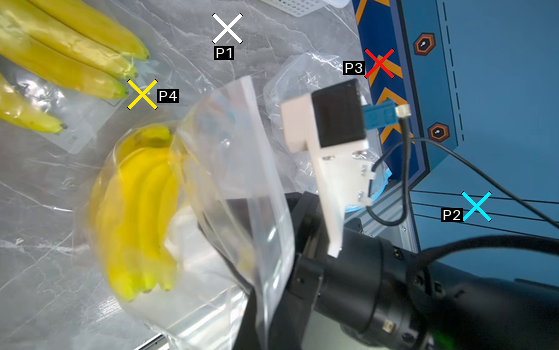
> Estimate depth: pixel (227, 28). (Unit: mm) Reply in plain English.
The estimated depth of pixel (227, 28) from the camera is 354mm.
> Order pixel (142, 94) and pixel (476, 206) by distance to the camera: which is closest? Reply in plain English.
Comparing pixel (142, 94) and pixel (476, 206), the smaller distance from the camera belongs to pixel (142, 94).
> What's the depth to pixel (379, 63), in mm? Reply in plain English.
Measured from the camera, pixel (379, 63) is 584mm away.
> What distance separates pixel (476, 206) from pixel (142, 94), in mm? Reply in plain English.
Straight-line distance, pixel (476, 206) to pixel (142, 94): 729mm.
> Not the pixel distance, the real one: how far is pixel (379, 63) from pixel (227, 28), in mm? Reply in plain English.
Measured point to point, pixel (379, 63) and pixel (227, 28) are 437mm apart.
